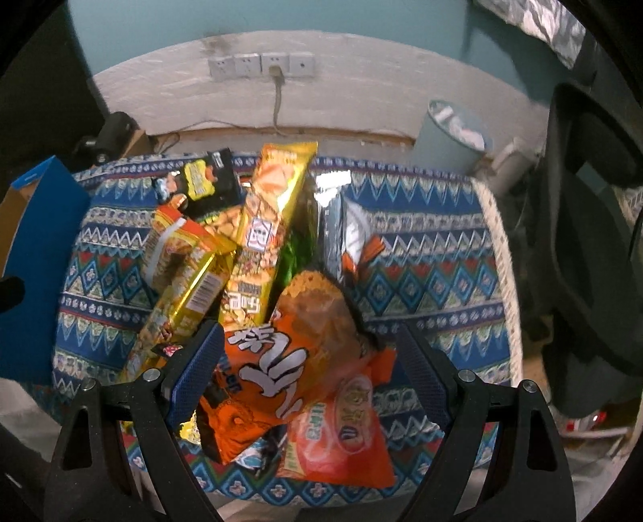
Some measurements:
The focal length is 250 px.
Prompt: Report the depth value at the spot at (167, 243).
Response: Looks like 19.6 centimeters.

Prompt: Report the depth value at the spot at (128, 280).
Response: About 23.5 centimeters from the camera.

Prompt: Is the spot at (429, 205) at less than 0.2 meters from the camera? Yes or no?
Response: no

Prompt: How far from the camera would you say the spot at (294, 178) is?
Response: 18.0 centimeters.

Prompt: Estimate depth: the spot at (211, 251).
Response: 17.4 centimeters from the camera.

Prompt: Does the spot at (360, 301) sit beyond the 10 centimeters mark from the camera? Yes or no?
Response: yes

